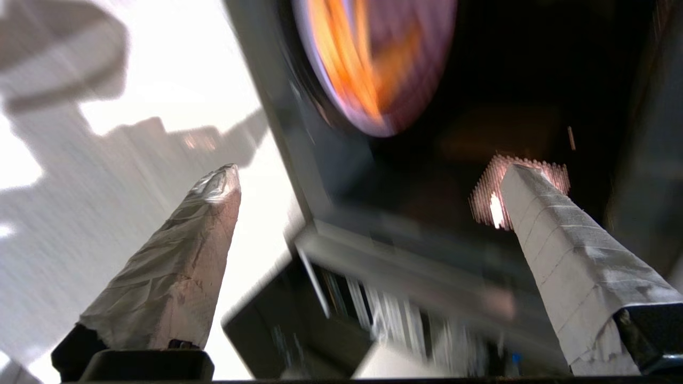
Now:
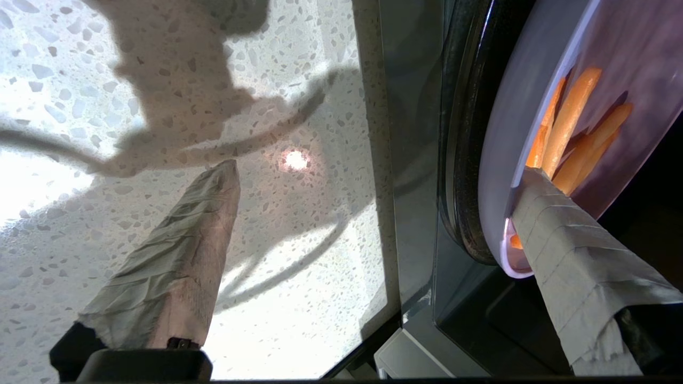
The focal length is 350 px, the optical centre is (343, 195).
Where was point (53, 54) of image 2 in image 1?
out of view
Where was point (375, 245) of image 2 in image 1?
[281, 161]
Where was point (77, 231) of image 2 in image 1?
[66, 108]
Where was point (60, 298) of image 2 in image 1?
[57, 157]
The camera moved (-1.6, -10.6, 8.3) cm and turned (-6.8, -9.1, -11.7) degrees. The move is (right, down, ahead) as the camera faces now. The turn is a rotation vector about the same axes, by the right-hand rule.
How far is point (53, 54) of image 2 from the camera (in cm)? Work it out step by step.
Match in image 1: out of view, so can't triangulate
Depth ≈ 8.9 cm
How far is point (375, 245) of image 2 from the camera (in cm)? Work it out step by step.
Match in image 1: (281, 161)
Lens distortion: small
With the camera's turn undone = (281, 161) rotated by (6.8, 9.1, 11.7) degrees = (349, 113)
Parallax in y = 113 − 245 = -132 px
Pixels from centre = 113 − 195 = -82 px
Depth = (focal length × move down − pixels from centre × move ahead) / parallax = (350 × (-10.6) − (-82) × 8.3) / (-132) = (-3710 − (-680.6)) / (-132) = -3029.4 / (-132) = 22.9 cm
